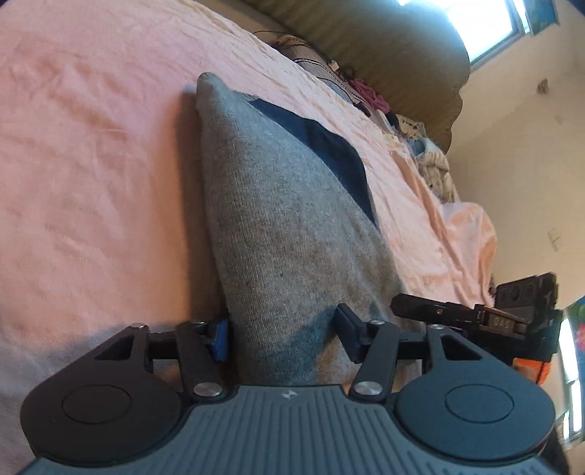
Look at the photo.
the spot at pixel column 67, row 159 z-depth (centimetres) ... 11.8
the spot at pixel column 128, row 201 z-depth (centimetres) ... 14.0
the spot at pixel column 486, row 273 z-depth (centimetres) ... 73.5
